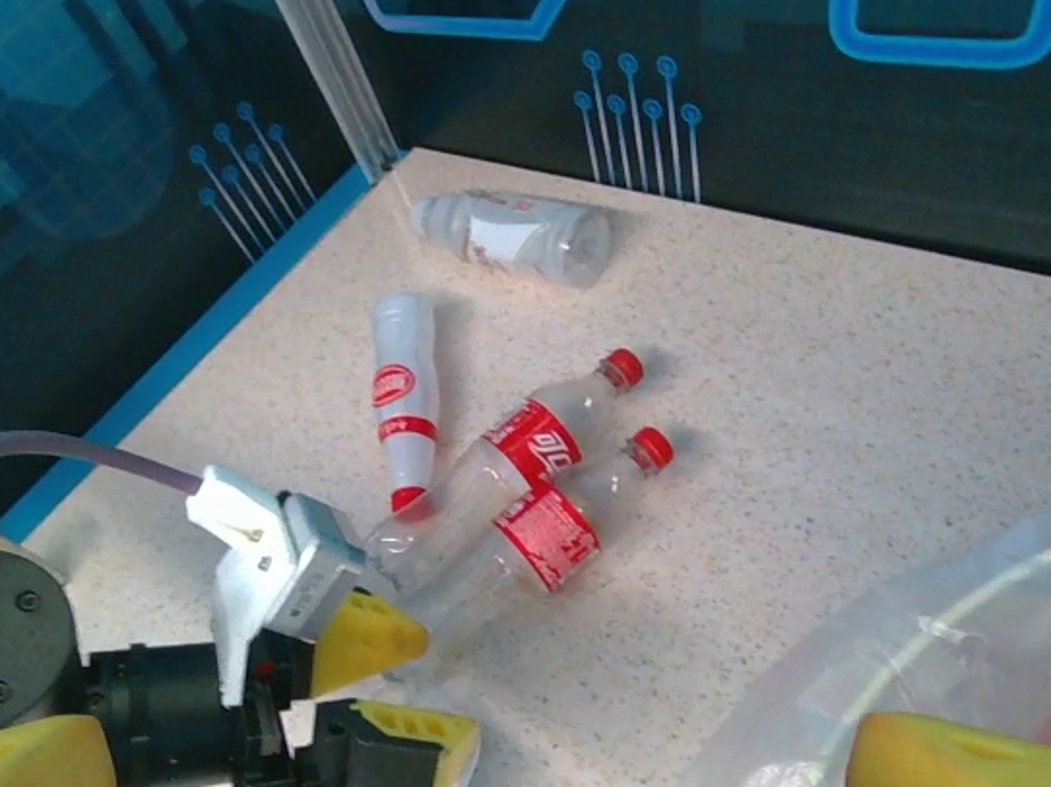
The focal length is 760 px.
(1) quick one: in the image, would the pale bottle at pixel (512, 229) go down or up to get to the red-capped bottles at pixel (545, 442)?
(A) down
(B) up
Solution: (A)
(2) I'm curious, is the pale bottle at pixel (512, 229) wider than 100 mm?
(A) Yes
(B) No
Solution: (B)
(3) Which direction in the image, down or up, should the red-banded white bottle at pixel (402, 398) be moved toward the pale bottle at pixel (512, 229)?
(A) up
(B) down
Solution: (A)
